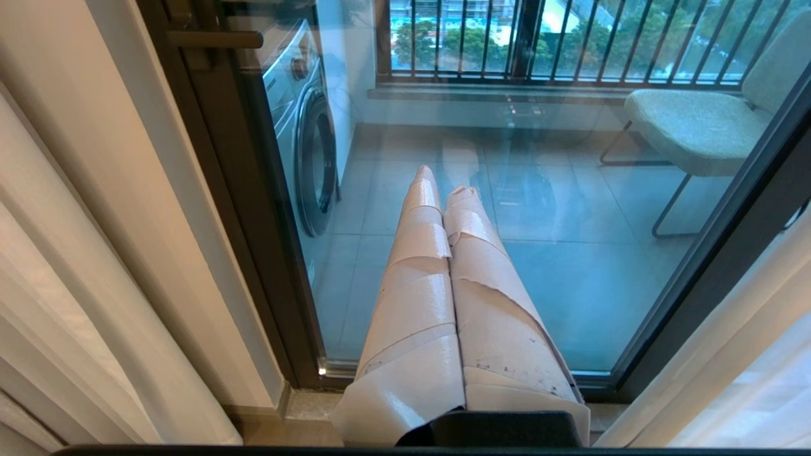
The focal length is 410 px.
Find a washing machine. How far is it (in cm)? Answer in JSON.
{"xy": [294, 75], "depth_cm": 64.9}
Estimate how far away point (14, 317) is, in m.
0.663
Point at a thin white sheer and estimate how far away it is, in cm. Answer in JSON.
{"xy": [102, 385], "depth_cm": 74.3}
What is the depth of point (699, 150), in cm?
65.8
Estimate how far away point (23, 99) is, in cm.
54.1
